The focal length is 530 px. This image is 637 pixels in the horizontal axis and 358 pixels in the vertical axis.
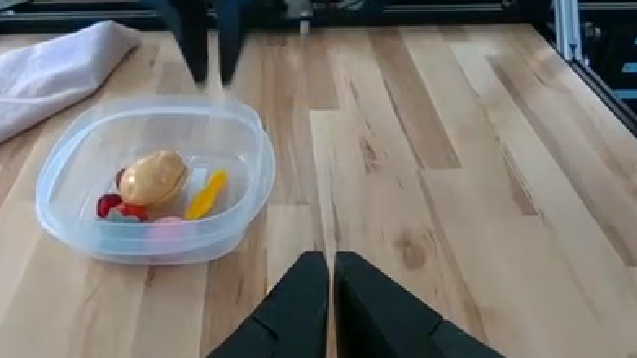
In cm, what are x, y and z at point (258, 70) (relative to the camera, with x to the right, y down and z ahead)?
(-7.1, -12.6, 61.4)

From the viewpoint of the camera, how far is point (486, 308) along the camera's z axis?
0.365 metres

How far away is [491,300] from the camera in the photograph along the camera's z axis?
372 millimetres

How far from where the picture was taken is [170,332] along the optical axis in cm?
34.0

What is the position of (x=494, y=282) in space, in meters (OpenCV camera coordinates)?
(0.126, 0.074, 0.384)

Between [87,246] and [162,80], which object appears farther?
[162,80]

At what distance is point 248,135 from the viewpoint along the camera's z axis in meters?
0.492

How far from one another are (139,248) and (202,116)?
17.7 centimetres

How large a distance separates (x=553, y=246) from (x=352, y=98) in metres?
0.257

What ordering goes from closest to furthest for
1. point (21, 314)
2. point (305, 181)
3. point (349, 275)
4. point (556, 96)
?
point (349, 275) < point (21, 314) < point (305, 181) < point (556, 96)

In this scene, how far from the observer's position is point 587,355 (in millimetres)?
341

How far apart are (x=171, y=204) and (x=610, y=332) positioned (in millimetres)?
333

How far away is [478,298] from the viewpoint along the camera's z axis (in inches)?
14.67

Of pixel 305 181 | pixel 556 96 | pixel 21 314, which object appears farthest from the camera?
pixel 556 96

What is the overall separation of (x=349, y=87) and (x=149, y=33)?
285 millimetres

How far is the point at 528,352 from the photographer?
34.1 centimetres

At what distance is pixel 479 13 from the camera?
0.727 meters

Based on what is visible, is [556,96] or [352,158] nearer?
[352,158]

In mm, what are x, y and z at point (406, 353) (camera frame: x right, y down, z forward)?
(11, 22, 66)

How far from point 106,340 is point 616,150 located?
47.6 cm

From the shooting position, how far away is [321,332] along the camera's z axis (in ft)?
0.234

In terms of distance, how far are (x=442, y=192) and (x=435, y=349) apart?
0.403 m

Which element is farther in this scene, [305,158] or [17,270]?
[305,158]
